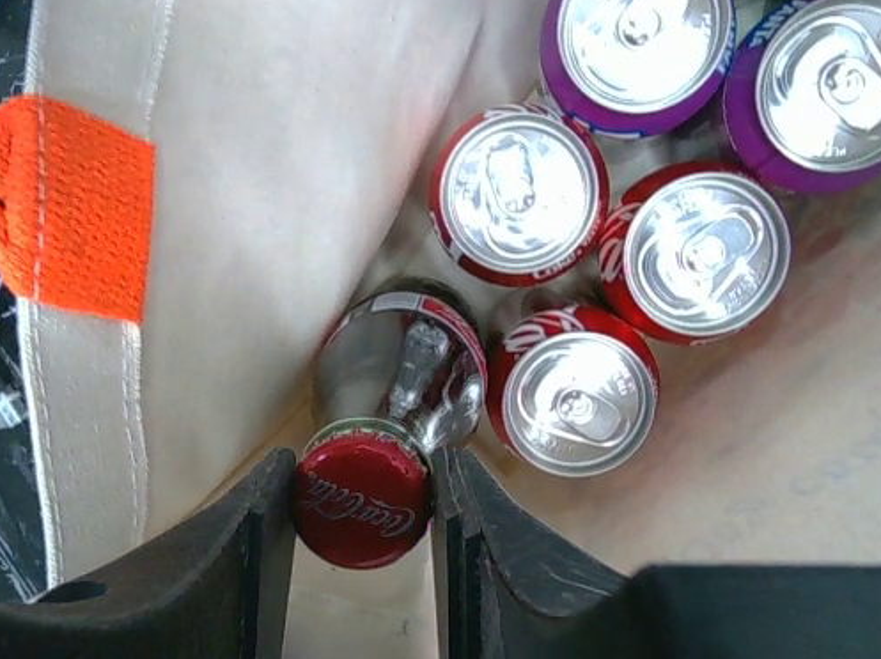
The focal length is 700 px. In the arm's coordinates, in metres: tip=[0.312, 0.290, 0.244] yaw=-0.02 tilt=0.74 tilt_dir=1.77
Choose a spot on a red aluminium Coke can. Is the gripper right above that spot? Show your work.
Red aluminium Coke can: pixel (695, 243)
Where the gripper would land: (369, 460)
Error right in the picture ≈ 0.088 m
Error up in the picture ≈ 0.050 m
Picture right, in the arm's axes = (cos(yaw), sin(yaw)) = (cos(-0.02), sin(-0.02)) = (1.000, -0.020)
Picture up, in the arm's axes = (-sin(yaw), cos(yaw)) = (0.020, 1.000)
Move = error right * picture right + error up * picture up = 0.088 * (1.000, -0.020) + 0.050 * (0.020, 1.000) = (0.089, 0.048) m
Target = tip + move = (0.312, 0.290) + (0.089, 0.048) = (0.401, 0.338) m
Distance to move = sqrt(0.089^2 + 0.048^2) = 0.101 m
Lined up (within 0.02 m)? 0.101 >= 0.02, so no
